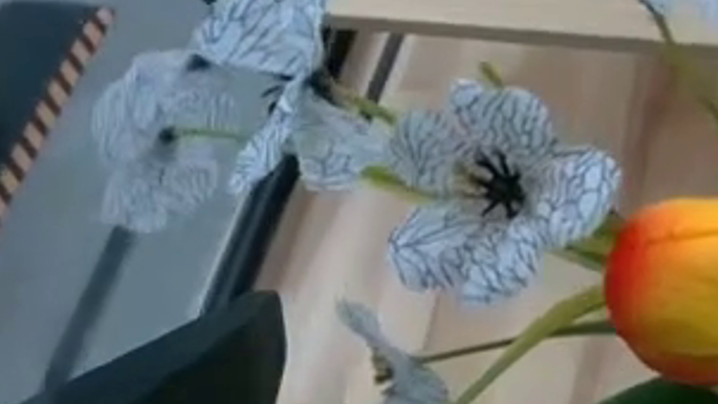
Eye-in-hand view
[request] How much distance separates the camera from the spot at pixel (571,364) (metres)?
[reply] 0.409 m.
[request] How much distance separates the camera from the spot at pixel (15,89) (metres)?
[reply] 2.305 m.
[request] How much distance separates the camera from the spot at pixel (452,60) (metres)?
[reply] 0.534 m.
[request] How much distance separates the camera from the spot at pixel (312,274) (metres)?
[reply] 0.518 m.
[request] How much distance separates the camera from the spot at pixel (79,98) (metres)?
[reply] 2.211 m.
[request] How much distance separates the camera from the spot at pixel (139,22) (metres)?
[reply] 2.236 m.
